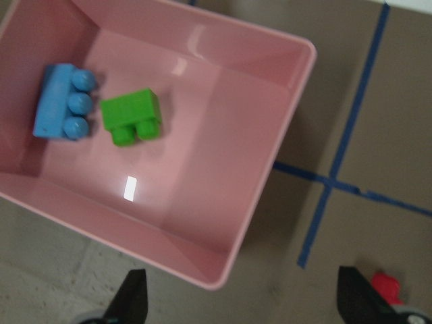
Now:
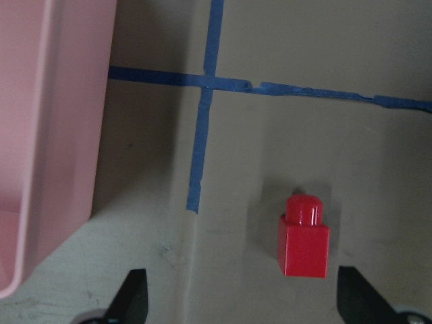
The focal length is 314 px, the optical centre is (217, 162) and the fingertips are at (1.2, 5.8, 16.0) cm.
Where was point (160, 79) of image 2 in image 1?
[299, 173]
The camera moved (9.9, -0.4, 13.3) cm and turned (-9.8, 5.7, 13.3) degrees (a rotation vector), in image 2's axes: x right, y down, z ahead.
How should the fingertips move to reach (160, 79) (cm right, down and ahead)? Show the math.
Same point in image 1: (299, 173)
Lens distortion: small
Corrected for the turn = (299, 173) rotated by (9.8, -5.7, -13.3) degrees = (262, 104)
Parallax in x = 262 − 160 = 102 px
Pixels from centre = 262 − 217 = 45 px
Depth = (focal length × move right − pixels from centre × move ahead) ÷ parallax = (314 × 9.9 − 45 × 13.3) ÷ 102 = (3108.6 − 598.5) ÷ 102 = 2510.1 ÷ 102 = 24.6 cm
Right of the camera = (x − centre x) × depth ÷ focal length = (160 − 217) × 24.6 ÷ 314 = -4.5 cm
Down from the camera = (y − centre y) × depth ÷ focal length = (79 − 162) × 24.6 ÷ 314 = -6.5 cm
From the fingertips = (right, down, depth) − fingertips = (-4.5, -6.5, 24.6) − (1.2, 5.8, 16.0) = (-5.7, -12.3, 8.6) cm
Between the fingers? no
